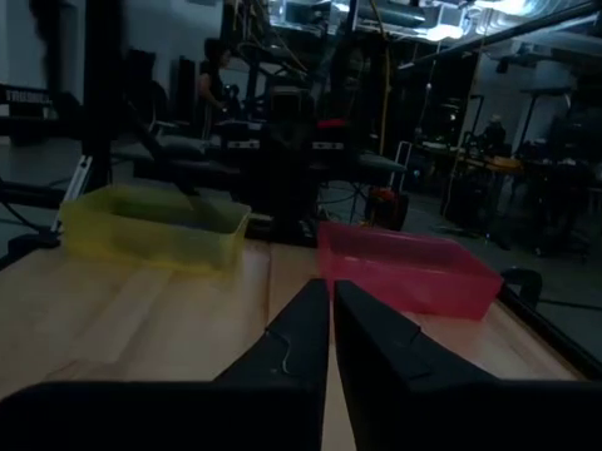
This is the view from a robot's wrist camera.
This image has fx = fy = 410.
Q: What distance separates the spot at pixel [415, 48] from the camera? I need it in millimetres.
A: It's 4898 mm away.
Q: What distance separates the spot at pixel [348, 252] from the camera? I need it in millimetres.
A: It's 750 mm away.
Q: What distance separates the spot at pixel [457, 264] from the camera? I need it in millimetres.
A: It's 706 mm away.
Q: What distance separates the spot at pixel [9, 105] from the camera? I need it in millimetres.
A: It's 693 mm away.
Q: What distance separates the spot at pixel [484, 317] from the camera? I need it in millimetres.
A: It's 601 mm away.
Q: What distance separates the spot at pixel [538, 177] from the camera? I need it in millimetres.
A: It's 4198 mm away.
